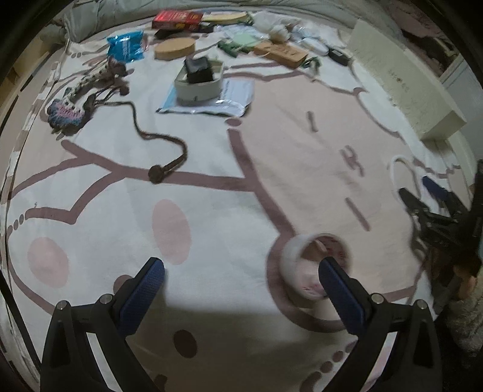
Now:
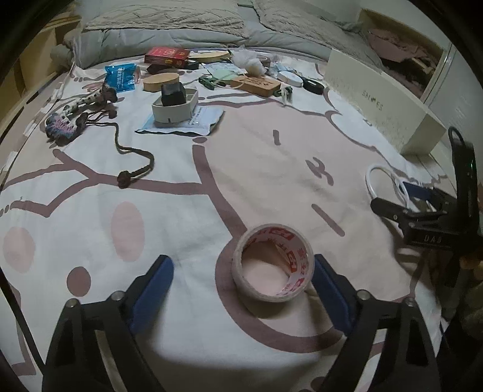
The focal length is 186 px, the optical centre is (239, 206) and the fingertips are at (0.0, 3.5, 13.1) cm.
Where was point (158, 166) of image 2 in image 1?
[192, 155]
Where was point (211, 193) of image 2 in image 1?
[256, 190]
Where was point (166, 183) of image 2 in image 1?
[205, 175]
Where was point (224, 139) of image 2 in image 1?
[261, 123]
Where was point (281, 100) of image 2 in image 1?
[309, 72]
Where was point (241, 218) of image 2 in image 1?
[287, 216]
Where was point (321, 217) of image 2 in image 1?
[353, 212]
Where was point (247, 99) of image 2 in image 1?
[274, 71]
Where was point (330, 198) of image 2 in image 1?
[360, 191]
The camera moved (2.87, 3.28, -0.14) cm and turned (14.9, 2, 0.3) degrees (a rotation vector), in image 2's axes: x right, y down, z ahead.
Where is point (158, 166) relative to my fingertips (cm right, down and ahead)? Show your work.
Match in image 1: (192, 155)
Lens distortion: small
Without the rotation = (192, 155) rotated by (-14.9, -2, -0.3) degrees = (187, 205)
Shift in y = 205 - 166 = 39 px
Pixels from centre = 205 - 206 = -1 px
Depth = (focal length * move down - pixels from centre * move ahead) / shift = (186 * 3.28 - (-1) * (-0.14)) / 39 = (610.08 - 0.14) / 39 = 609.94 / 39 = 15.6 cm
Right of the camera ≈ -7.5 cm
Down from the camera ≈ -3.7 cm
From the fingertips = (right, down, depth) - fingertips = (-7.5, -3.7, 15.6) - (0.0, 3.5, 13.1) = (-7.5, -7.2, 2.5) cm
Would closing now pinch that exact spot? no
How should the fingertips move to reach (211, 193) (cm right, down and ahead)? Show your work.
Match in image 1: (256, 190)
Lens distortion: small
Without the rotation = (256, 190) rotated by (-14.9, -2, -0.3) degrees = (250, 239)
Shift in y = 239 - 193 = 46 px
Pixels from centre = 239 - 206 = 33 px
Depth = (focal length * move down - pixels from centre * move ahead) / shift = (186 * 3.28 - 33 * (-0.14)) / 46 = (610.08 - (-4.62)) / 46 = 614.7 / 46 = 13.4 cm
Right of the camera = (x - centre x) * depth / focal length = (211 - 239) * 13.4 / 186 = -2.0 cm
Down from the camera = (y - centre y) * depth / focal length = (193 - 206) * 13.4 / 186 = -0.9 cm
From the fingertips = (right, down, depth) - fingertips = (-2.0, -0.9, 13.4) - (0.0, 3.5, 13.1) = (-2.0, -4.4, 0.3) cm
Would closing now pinch that exact spot? no
